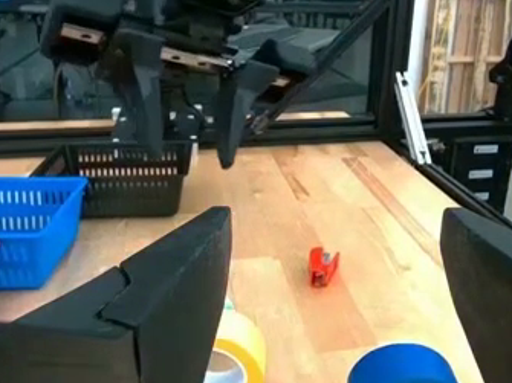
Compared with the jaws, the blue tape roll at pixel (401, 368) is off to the right.
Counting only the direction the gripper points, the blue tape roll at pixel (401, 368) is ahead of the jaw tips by 109 mm.
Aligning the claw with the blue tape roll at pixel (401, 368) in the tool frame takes 49 mm right and 148 mm down.
